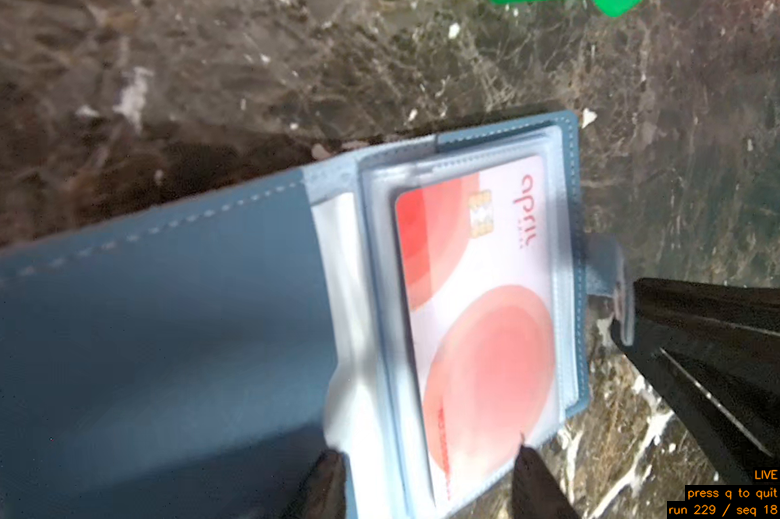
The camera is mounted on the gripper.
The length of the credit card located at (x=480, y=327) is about eighty-two millimetres.
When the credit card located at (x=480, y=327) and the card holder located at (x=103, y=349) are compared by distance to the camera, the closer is the card holder.
